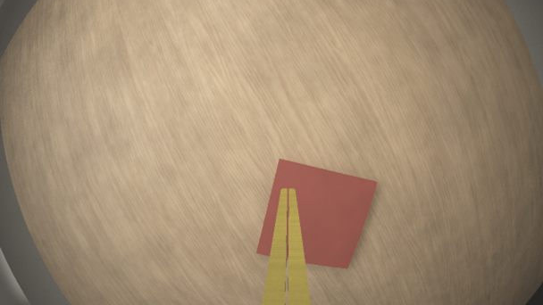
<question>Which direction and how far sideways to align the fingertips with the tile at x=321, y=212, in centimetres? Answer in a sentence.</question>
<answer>The lateral offset of the tile at x=321, y=212 from the gripper fingertips is 3.3 centimetres to the right.</answer>
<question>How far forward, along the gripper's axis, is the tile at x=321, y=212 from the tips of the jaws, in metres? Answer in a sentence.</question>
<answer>Counting only the direction the gripper points, the tile at x=321, y=212 is ahead of the jaw tips by 0.060 metres.</answer>
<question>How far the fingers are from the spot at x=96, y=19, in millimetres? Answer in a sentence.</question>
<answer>The Euclidean distance from the gripper fingertips to the spot at x=96, y=19 is 359 millimetres.</answer>
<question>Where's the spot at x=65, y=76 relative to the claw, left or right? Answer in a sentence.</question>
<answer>The spot at x=65, y=76 is positioned to the gripper's left.</answer>
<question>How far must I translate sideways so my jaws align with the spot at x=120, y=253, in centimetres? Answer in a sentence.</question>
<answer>The left/right gap between the gripper fingers and the spot at x=120, y=253 measures 22.4 centimetres to the left.</answer>
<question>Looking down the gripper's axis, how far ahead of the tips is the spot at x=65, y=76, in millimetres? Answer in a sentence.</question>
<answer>The approach-axis offset between the TCP and the spot at x=65, y=76 is 148 millimetres.</answer>
